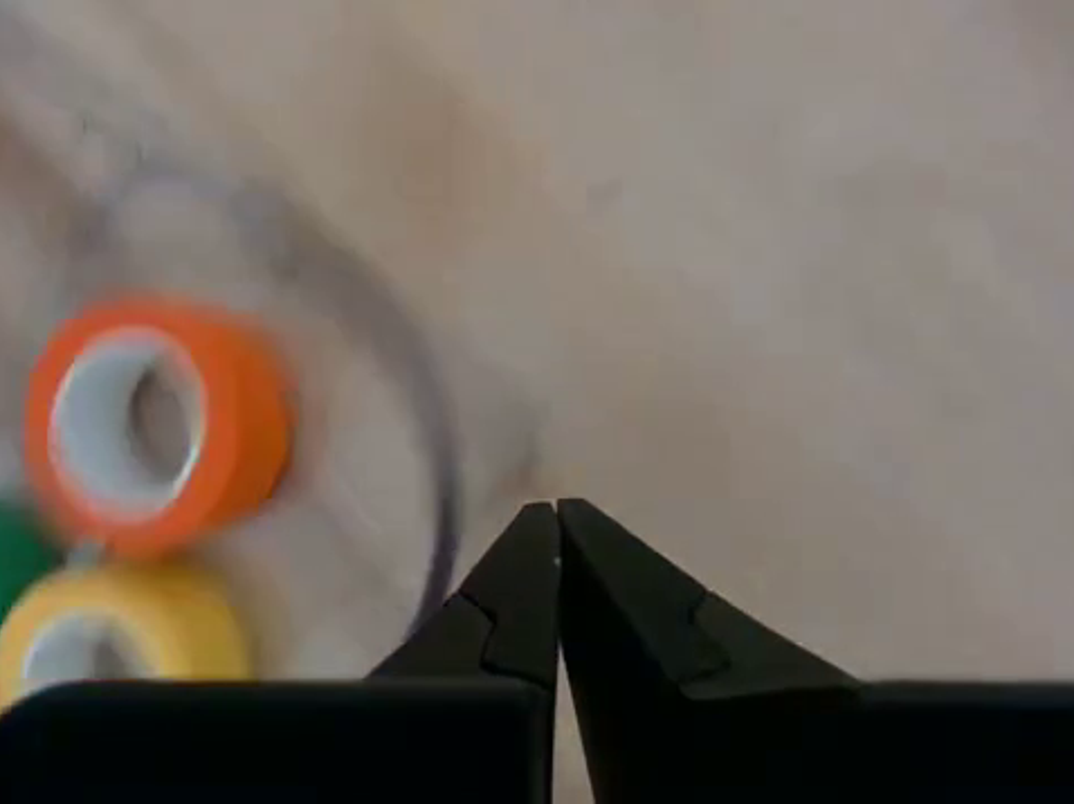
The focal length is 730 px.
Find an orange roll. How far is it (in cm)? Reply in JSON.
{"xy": [142, 510], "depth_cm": 17.0}
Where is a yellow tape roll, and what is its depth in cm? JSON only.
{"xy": [126, 620], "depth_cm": 17.3}
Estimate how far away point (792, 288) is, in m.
0.162
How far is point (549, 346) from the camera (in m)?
0.176
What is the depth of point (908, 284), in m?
0.156
